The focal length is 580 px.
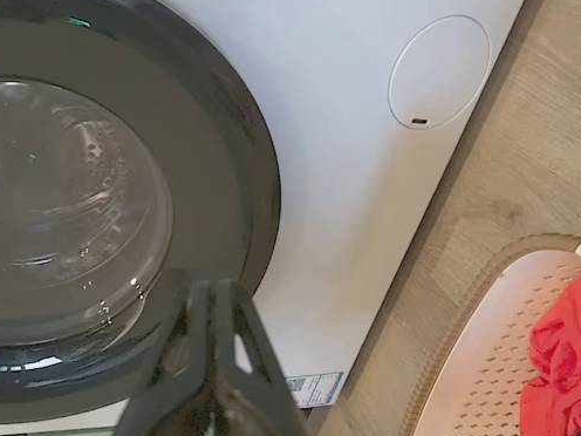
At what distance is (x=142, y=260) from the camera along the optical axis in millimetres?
584

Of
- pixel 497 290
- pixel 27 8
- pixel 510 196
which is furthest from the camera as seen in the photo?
pixel 510 196

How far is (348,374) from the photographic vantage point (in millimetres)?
817

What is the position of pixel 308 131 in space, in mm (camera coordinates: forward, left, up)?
(559, -15, 82)

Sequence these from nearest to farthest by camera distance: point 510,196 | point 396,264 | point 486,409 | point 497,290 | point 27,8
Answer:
1. point 27,8
2. point 497,290
3. point 486,409
4. point 510,196
5. point 396,264

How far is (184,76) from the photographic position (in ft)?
1.470

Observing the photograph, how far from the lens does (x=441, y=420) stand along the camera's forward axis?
0.522 m

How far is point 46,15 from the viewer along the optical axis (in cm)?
38.6

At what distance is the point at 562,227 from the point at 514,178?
72 millimetres

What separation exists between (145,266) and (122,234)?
4.2 cm

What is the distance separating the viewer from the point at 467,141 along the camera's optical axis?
671 mm

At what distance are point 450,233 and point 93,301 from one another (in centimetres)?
40.8

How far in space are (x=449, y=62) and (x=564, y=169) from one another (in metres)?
0.143

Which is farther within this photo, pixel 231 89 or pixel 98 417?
pixel 98 417

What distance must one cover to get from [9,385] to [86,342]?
3.56 inches

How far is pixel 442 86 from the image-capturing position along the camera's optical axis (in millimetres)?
590

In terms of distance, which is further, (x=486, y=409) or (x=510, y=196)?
(x=510, y=196)

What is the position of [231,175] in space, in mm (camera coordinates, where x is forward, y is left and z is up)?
(518, 55, 39)

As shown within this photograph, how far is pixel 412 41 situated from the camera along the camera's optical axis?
548 mm

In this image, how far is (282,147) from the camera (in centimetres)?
55.7

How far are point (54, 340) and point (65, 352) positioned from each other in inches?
0.69

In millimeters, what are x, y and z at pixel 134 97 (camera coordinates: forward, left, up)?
(457, 128, 98)
